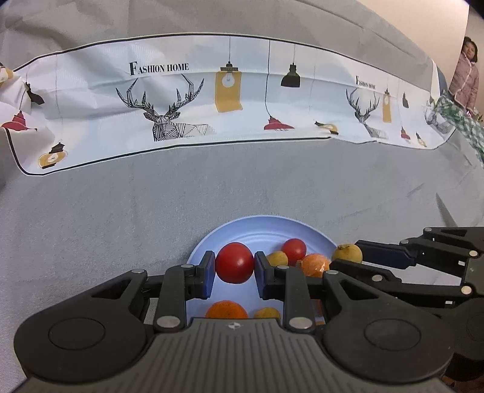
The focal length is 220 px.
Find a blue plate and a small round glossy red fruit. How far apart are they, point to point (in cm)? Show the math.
Blue plate: pixel (266, 234), depth ≈ 27.6 cm
Small round glossy red fruit: pixel (234, 261), depth ≈ 13.9 cm
Gap across the image ≈ 3.9 cm
Depth gap = 27.6 - 13.9 = 13.7 cm
Straight-line distance = √(gap across the image² + depth gap²) = √(3.9² + 13.7²) = 14.2 cm
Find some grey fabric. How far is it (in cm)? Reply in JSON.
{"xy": [345, 27], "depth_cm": 45.2}
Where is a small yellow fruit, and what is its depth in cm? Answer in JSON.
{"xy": [350, 253], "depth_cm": 16.0}
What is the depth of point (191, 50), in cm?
39.0
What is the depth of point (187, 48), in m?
0.39
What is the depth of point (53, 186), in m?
0.27
